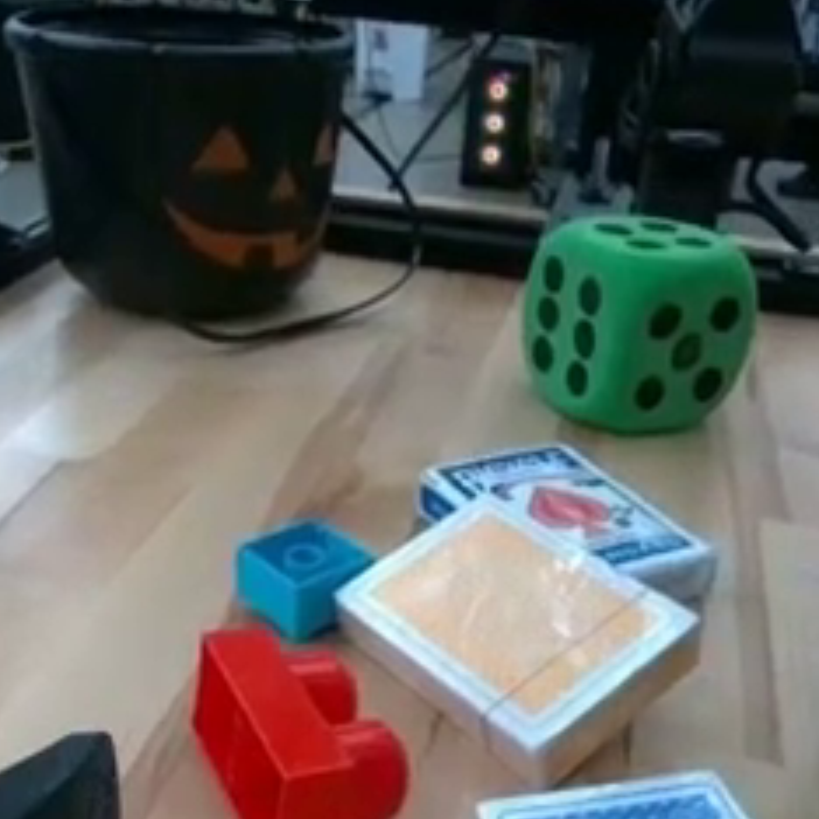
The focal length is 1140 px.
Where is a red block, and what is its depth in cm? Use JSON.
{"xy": [309, 764], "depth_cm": 27.2}
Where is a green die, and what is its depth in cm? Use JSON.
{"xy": [645, 285], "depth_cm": 48.4}
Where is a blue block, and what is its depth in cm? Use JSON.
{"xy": [302, 561], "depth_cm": 37.4}
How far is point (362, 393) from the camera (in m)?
0.54
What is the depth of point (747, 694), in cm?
36.0
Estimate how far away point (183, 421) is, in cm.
50.4
